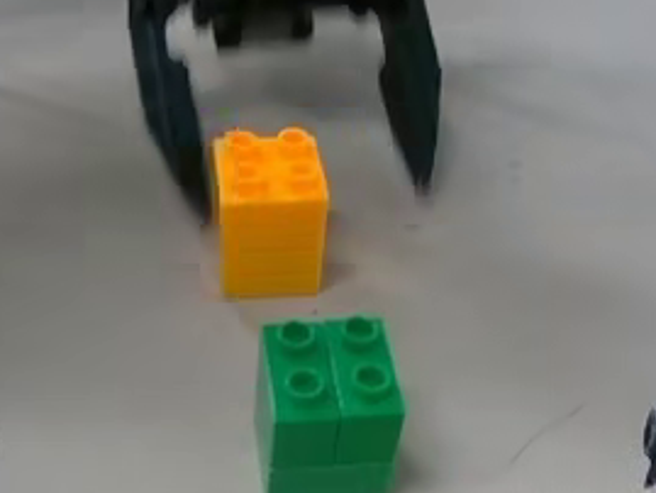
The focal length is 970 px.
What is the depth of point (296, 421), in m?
0.214
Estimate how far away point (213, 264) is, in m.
0.299
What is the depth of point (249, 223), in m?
0.268
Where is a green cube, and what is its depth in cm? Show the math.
Position in the image: (371, 403)
Opposite edges: (362, 317), (370, 461)
Span in pixels = sqrt((370 - 362)**2 + (461 - 317)**2) = 144 px
Real span ~ 3.4 cm
Depth = focal length * real span / span in pixels = 970 * 3.4 / 144 = 22.9 cm
